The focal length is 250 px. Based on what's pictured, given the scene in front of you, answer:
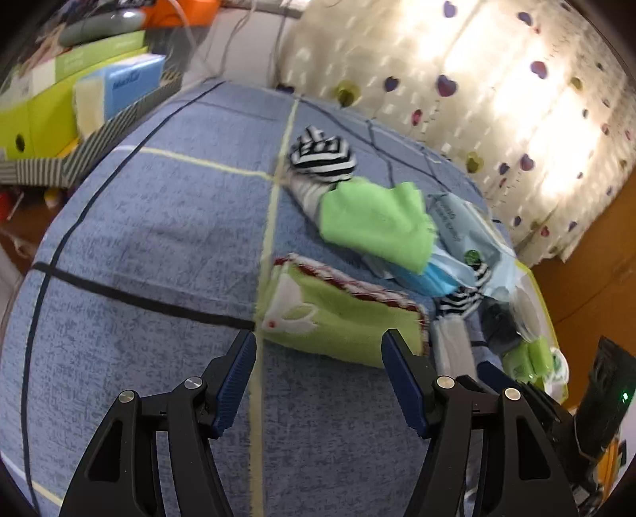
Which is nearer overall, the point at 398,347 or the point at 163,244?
the point at 398,347

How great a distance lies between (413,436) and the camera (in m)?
0.140

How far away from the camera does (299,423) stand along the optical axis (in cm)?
12.3

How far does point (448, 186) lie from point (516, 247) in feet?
2.378

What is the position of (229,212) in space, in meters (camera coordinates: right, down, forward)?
(-0.072, -0.048, 0.190)

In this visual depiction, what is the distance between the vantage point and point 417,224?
16.1 centimetres

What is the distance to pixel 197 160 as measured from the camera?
20.9cm

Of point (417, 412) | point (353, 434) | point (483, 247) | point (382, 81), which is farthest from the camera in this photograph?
point (382, 81)

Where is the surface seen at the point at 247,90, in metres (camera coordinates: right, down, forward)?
(-0.136, -0.349, 0.368)

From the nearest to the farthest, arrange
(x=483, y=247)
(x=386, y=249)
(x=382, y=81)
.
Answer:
(x=386, y=249), (x=483, y=247), (x=382, y=81)

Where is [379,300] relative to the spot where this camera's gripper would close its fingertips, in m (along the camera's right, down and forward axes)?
(0.039, -0.016, 0.018)

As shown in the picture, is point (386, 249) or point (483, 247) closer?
point (386, 249)

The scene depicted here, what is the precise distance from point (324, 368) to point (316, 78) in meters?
0.562

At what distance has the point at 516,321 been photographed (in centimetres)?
19.9

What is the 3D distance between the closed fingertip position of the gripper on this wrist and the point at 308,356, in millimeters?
29

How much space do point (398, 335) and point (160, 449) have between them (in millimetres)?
139

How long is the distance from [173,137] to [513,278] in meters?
0.467

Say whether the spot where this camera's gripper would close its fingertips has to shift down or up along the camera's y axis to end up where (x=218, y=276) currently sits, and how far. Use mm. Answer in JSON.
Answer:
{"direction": "up", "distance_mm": 30}

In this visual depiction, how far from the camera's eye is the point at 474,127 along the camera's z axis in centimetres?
49.1

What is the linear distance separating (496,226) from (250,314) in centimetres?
58.3

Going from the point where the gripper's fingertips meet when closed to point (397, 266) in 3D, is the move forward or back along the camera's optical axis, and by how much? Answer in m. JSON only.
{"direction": "forward", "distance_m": 0.043}

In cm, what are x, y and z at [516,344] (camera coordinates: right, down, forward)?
(23.4, 8.7, 20.7)

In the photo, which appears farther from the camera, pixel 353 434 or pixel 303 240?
pixel 303 240

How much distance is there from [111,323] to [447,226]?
1.202 ft

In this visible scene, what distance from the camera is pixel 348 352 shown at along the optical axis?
5.46 inches

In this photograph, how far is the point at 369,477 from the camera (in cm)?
11.3

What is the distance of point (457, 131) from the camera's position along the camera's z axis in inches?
19.83
